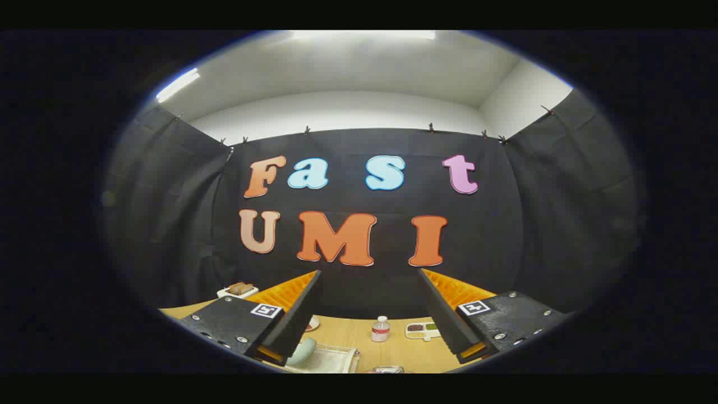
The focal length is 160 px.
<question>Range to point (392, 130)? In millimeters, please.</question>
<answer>Point (392, 130) sits about 842 mm away.</answer>
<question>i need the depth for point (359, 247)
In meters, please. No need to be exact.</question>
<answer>Somewhere near 0.74 m.</answer>
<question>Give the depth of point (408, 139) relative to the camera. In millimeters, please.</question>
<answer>Looks like 824 mm.</answer>
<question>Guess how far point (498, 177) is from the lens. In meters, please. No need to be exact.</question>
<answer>It's 0.75 m away.</answer>
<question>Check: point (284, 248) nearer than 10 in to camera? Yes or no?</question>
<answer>no</answer>
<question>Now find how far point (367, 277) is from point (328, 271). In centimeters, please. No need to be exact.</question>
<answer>It's about 19 cm.</answer>
